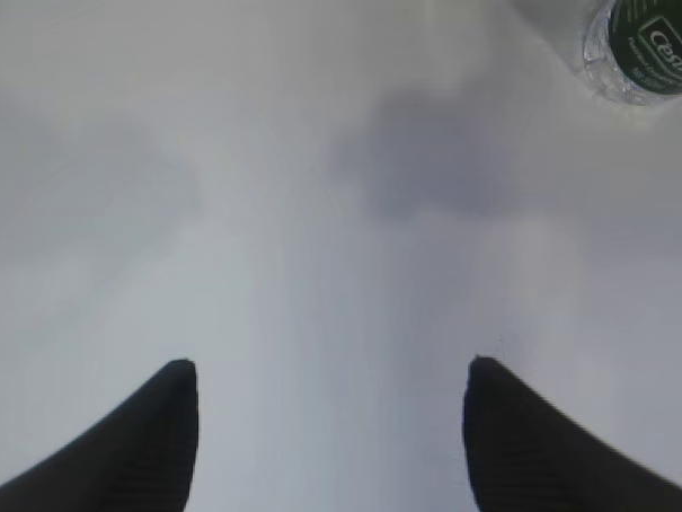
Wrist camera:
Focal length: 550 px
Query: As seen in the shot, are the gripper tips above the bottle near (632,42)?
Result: no
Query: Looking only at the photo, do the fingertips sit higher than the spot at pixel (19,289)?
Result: no
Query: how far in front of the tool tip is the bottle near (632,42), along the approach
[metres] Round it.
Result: 0.17 m
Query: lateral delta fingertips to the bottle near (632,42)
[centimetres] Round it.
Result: 14 cm right
